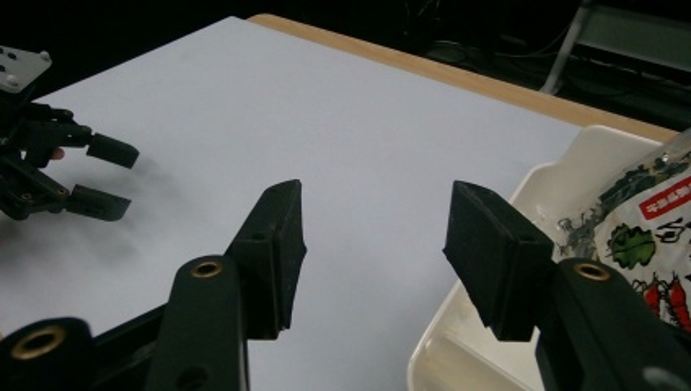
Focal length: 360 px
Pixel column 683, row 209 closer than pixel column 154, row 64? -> Yes
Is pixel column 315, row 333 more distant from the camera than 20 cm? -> Yes
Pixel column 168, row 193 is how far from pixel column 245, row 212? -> 8.8 cm
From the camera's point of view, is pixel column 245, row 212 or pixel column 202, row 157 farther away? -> Pixel column 202, row 157
